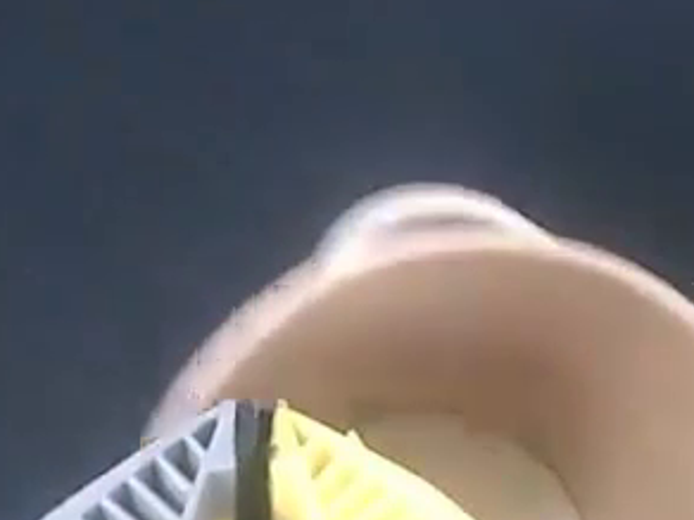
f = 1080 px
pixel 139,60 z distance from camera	35.2 cm
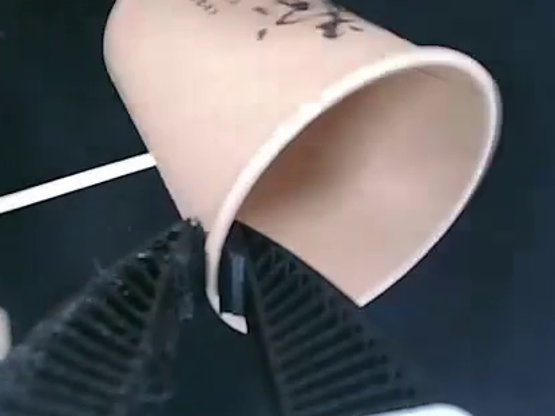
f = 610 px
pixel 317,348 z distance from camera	9.9 cm
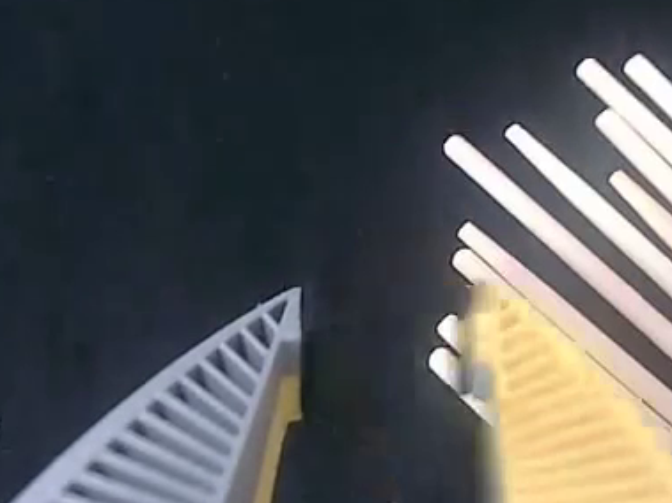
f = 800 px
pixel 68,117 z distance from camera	23.7 cm
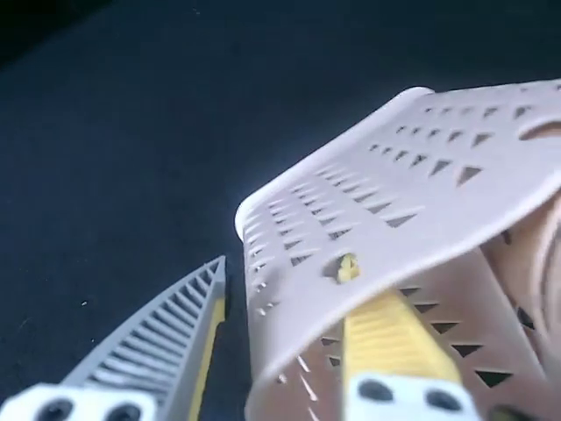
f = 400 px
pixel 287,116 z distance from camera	28.0 cm
